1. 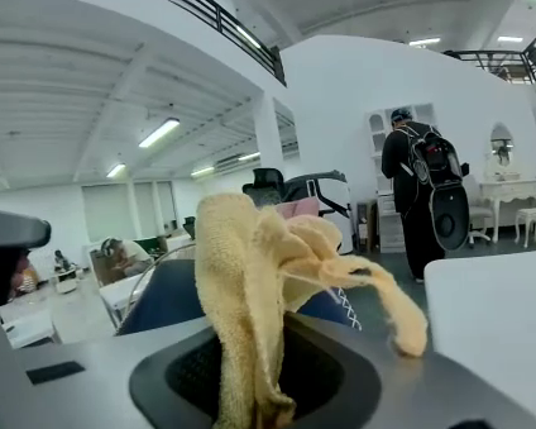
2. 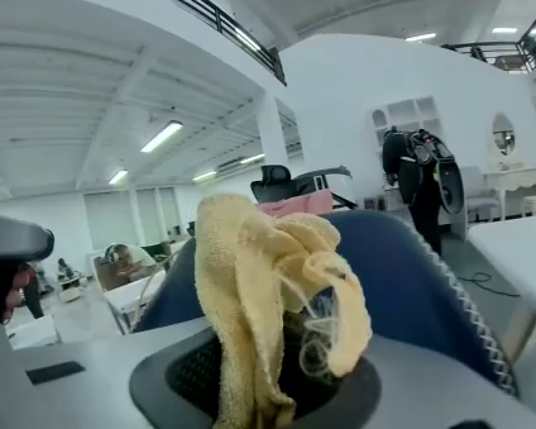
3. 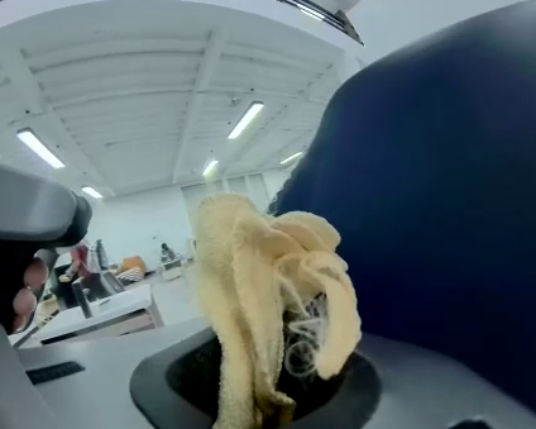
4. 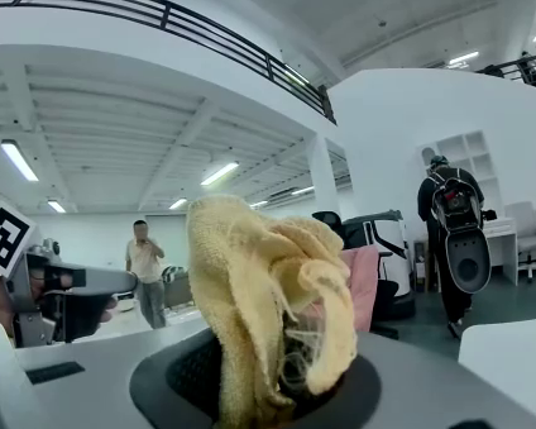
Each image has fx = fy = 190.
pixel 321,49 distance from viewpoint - 13.0 feet
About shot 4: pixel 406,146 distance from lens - 7.7 feet
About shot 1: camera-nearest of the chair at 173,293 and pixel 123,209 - the chair at 173,293
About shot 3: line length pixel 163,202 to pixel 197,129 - 9.2 feet
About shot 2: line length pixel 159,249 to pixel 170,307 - 18.6 feet
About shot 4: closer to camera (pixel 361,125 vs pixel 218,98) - pixel 218,98
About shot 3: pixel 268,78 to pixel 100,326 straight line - 10.2 feet
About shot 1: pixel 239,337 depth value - 0.2 feet
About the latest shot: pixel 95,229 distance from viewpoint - 13.3 feet
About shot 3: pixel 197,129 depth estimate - 10.4 feet
